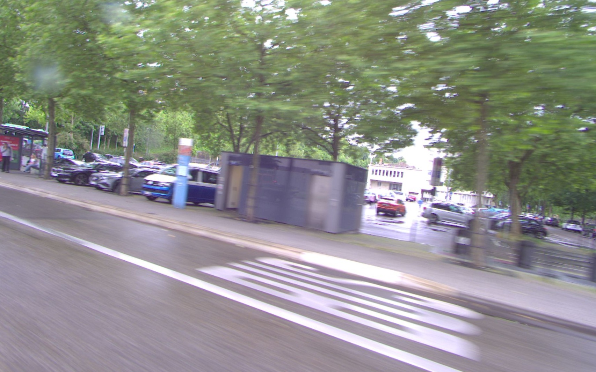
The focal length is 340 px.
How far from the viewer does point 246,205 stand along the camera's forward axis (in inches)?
587

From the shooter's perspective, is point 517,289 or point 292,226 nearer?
point 517,289

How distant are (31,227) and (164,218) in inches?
137

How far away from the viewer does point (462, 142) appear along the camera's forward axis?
72.2 ft

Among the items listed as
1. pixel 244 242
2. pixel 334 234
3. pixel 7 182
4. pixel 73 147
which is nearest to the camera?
pixel 244 242

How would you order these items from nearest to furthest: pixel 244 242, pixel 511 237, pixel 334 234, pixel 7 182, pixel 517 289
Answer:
pixel 517 289, pixel 244 242, pixel 334 234, pixel 7 182, pixel 511 237

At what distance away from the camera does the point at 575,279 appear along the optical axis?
1098cm

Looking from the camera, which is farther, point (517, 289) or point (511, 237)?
point (511, 237)

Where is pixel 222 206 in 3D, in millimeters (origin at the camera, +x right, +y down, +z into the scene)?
(-3487, 917, 15656)

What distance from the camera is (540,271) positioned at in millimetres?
11387

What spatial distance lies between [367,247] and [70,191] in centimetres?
1292

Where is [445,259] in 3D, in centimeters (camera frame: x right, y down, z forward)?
(427, 206, 1009)

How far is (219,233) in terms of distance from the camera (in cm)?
891

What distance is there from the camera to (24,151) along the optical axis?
79.7ft

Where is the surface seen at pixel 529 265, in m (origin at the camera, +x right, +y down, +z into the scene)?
(7.69, 2.55, 11.63)

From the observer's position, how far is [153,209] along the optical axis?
12.6m

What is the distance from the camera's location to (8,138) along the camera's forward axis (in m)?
23.0

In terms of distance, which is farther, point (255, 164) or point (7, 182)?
point (7, 182)

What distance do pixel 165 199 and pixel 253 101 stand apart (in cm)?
810

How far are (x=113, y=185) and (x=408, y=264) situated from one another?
1574 centimetres

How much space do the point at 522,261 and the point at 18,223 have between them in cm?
1447

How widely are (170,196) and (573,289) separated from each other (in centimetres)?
1434

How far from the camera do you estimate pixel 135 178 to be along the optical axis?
62.2 ft
